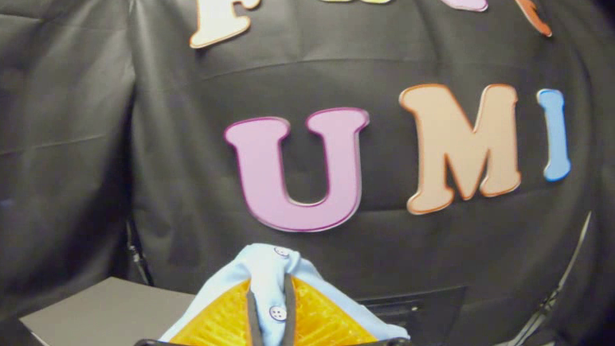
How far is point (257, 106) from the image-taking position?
548mm

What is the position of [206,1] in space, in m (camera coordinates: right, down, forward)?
(-0.249, -0.529, 0.508)

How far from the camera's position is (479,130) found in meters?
0.49

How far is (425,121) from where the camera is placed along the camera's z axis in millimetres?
501

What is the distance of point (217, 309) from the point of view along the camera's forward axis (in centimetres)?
9.2

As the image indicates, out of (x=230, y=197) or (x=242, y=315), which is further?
(x=230, y=197)

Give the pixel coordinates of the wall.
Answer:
(25, 140)

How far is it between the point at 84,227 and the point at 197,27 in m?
0.62

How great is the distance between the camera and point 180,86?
1.813 feet

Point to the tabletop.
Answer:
[105,332]

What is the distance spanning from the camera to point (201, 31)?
52.6cm

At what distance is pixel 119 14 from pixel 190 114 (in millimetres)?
450

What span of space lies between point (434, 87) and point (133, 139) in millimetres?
710

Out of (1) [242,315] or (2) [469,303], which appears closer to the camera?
(1) [242,315]

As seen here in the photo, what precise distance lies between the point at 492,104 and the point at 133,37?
0.93 m

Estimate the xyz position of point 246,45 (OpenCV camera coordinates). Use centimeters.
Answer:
(-13.4, -34.4, 53.2)

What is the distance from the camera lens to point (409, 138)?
517 millimetres

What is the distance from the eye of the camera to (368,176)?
0.54 m

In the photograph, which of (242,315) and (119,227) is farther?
(119,227)
